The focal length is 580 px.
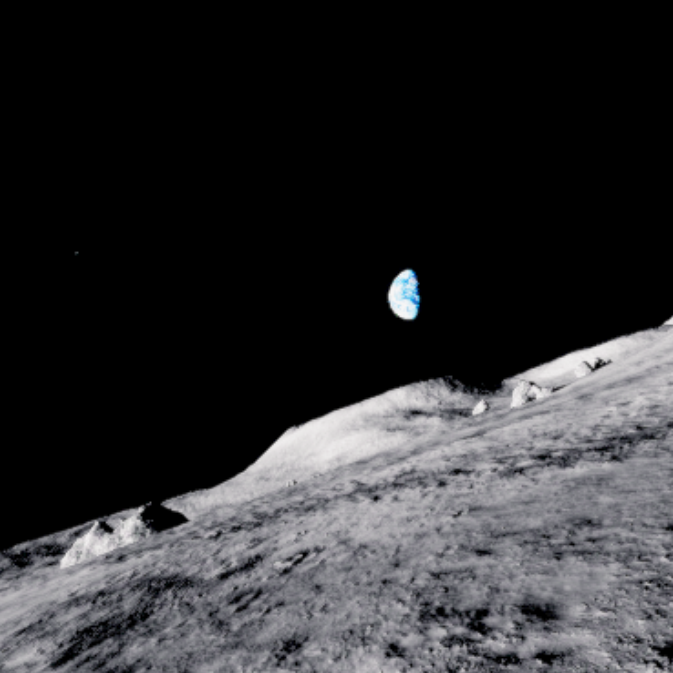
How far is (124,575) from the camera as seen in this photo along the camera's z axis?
32835 millimetres

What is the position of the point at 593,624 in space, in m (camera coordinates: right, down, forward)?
(2.88, 3.25, 6.03)

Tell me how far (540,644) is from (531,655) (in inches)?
9.8

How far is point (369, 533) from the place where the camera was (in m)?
18.0

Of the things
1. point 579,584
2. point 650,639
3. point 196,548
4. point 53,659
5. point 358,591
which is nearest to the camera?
point 650,639

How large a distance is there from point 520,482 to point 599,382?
49098 millimetres

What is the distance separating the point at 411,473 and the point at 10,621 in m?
23.5

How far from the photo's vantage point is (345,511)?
2738cm

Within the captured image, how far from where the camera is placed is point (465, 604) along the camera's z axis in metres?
8.12

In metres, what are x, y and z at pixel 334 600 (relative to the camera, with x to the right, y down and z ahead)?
(-0.02, 5.27, 10.92)

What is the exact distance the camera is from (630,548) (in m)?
8.19

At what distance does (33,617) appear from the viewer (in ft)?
87.0

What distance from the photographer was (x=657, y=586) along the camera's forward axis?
255 inches

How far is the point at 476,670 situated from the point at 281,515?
3496 cm

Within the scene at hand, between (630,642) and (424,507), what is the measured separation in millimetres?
14673

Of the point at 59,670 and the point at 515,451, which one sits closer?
the point at 59,670

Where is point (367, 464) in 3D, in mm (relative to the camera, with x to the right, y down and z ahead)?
(4334, 17796, 76608)

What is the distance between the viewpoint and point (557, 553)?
30.0ft

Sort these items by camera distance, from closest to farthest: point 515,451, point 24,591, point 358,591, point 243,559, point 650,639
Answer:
point 650,639, point 358,591, point 243,559, point 515,451, point 24,591

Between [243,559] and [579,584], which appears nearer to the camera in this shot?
[579,584]

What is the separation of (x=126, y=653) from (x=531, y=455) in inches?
720

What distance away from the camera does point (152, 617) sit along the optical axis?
15945mm

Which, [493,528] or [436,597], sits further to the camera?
[493,528]
